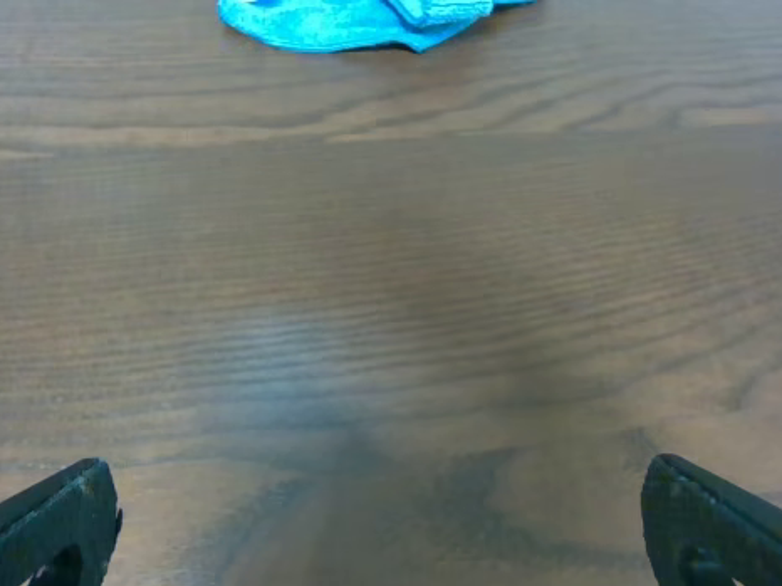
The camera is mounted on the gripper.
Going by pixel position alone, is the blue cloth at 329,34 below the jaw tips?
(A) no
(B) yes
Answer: A
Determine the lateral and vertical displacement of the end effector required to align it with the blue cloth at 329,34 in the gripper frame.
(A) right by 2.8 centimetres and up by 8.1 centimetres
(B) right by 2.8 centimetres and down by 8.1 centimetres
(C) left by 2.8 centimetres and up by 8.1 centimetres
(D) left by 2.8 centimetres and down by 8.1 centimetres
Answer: C
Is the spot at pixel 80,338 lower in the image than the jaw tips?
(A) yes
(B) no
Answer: B
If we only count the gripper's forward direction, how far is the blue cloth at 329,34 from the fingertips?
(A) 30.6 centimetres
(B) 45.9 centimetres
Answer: A
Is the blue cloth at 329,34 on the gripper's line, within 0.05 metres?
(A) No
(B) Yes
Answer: A
